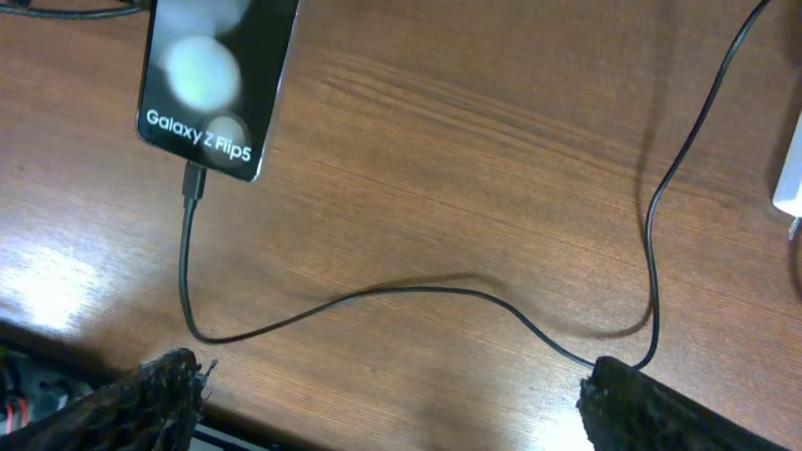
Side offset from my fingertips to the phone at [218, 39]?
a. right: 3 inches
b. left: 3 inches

b.

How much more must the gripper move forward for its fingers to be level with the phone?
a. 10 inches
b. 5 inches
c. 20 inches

b.

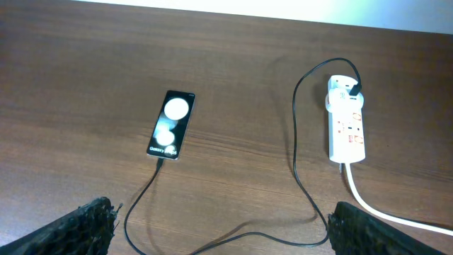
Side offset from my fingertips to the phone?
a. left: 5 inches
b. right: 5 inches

a.

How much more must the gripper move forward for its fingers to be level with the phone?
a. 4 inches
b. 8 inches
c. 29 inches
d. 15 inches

d.

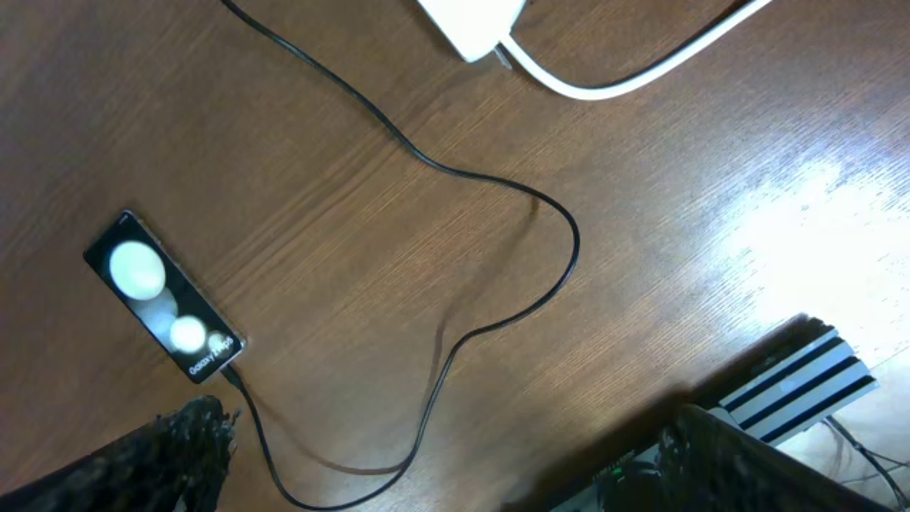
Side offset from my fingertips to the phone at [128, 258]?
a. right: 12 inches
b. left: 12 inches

b.

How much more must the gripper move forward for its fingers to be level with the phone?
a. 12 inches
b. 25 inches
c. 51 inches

a.

